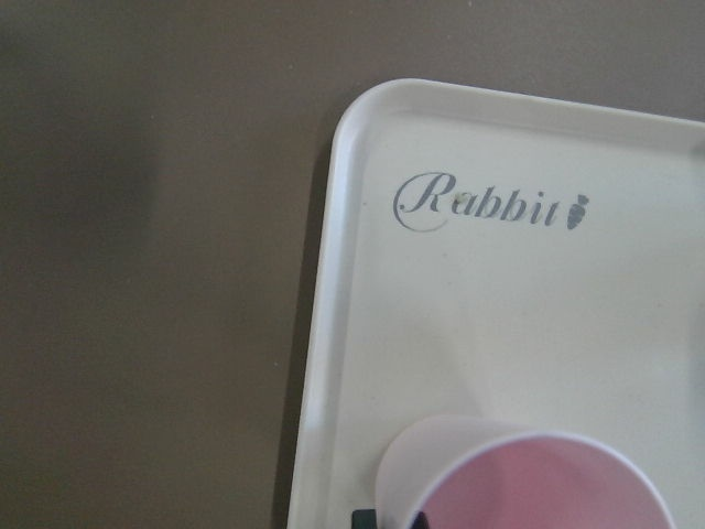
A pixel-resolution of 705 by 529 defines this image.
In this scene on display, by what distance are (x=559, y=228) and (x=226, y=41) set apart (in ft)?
0.552

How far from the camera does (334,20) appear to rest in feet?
0.759

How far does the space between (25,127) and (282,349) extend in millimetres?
141

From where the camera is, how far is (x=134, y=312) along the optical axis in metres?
0.206

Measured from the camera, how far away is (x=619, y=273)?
0.745ft

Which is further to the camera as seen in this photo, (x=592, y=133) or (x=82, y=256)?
(x=592, y=133)

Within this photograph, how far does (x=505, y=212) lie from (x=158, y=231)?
14.8 cm

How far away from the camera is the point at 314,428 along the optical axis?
0.203 metres

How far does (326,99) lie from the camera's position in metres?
0.226

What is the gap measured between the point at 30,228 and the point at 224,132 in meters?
0.087

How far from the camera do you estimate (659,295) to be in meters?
0.228

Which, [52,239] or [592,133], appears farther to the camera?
[592,133]

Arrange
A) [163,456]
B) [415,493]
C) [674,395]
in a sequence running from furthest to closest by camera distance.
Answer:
[674,395]
[163,456]
[415,493]

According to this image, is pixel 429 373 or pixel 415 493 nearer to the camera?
pixel 415 493

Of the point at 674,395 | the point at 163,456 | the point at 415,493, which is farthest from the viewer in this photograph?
the point at 674,395

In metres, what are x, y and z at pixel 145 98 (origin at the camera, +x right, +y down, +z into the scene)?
(-0.088, -0.072, 0.218)

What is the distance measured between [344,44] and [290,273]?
0.106 m

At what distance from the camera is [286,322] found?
211 millimetres

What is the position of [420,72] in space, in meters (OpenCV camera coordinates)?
(0.030, -0.088, 0.232)

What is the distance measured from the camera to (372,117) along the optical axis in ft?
0.723

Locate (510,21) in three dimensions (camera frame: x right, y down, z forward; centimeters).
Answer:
(7.4, -11.5, 24.0)

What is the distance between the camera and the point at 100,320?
20.4 centimetres

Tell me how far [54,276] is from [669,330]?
261 millimetres
